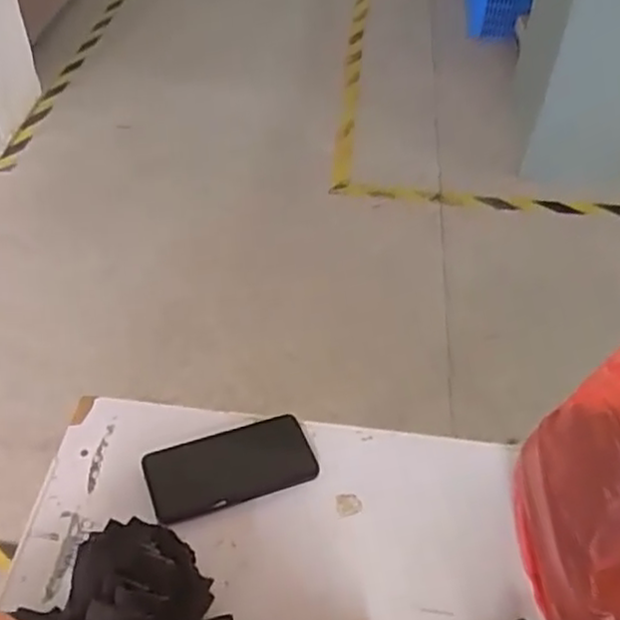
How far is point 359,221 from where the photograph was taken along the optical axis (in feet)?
7.492

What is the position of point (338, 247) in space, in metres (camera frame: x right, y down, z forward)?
(0.081, -0.196, 2.210)

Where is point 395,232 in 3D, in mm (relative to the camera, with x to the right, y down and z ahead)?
(264, -247, 2269)

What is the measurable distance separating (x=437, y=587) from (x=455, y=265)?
163.5cm

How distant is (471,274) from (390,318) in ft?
0.978

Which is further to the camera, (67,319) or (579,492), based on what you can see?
(67,319)

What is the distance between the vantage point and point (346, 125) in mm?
2706

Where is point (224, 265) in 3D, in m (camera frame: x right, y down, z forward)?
(-0.264, -0.133, 2.079)

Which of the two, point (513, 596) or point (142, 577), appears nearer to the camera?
point (142, 577)

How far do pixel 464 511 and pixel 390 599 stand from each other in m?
0.116

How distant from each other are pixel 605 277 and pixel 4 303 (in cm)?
169.1

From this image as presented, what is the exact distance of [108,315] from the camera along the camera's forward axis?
74.72 inches

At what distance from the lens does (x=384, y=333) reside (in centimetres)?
205.1

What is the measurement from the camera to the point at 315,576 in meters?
0.627

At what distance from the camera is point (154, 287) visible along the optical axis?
199.0cm

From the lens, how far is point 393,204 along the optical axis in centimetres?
232.9

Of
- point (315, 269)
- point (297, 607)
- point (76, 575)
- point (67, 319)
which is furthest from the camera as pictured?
point (315, 269)

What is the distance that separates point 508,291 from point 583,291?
19.9cm

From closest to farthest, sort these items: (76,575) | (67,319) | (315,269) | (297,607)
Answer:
(76,575) → (297,607) → (67,319) → (315,269)

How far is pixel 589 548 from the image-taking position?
1.781 feet

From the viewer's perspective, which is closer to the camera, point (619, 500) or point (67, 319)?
point (619, 500)

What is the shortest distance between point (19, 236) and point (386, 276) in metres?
1.147

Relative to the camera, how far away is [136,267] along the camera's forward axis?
2.035 meters
